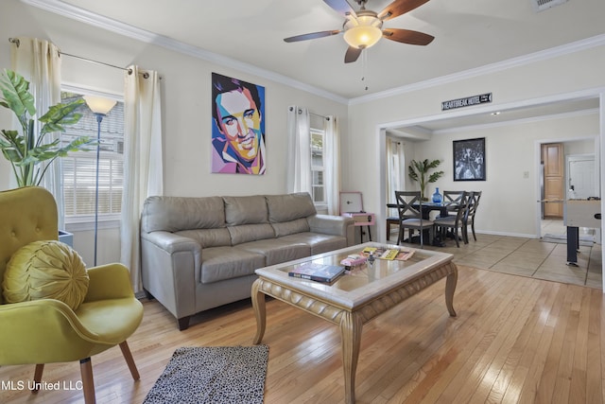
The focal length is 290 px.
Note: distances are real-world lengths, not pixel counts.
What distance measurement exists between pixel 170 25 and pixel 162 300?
2.52m

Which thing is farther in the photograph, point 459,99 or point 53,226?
point 459,99

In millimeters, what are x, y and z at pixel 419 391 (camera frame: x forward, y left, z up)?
(1507, -608, -985)

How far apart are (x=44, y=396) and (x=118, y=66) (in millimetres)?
2638

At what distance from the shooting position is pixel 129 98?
2.71 meters

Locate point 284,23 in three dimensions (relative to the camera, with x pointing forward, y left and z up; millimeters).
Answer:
(2734, 174, 1689)

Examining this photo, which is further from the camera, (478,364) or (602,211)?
(602,211)

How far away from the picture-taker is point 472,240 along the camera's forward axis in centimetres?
566

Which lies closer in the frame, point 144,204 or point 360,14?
point 360,14

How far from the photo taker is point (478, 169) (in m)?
6.63

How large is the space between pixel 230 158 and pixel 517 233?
6103 mm

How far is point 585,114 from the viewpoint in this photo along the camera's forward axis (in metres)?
5.42

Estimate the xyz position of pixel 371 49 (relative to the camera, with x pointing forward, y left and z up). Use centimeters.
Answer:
(329, -79, 173)

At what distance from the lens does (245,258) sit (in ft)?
8.23

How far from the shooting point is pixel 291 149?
13.8 feet

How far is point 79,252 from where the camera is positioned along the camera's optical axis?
8.51 ft

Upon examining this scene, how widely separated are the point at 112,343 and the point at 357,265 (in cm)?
146

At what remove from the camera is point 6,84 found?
1.91 m

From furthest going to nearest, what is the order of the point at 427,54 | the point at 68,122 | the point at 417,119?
the point at 417,119
the point at 427,54
the point at 68,122

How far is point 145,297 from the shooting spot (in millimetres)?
2818

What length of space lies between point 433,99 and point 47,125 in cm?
440

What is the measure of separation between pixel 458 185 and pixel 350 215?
3820mm

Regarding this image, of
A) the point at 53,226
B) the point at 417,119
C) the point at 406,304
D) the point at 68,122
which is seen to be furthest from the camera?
the point at 417,119
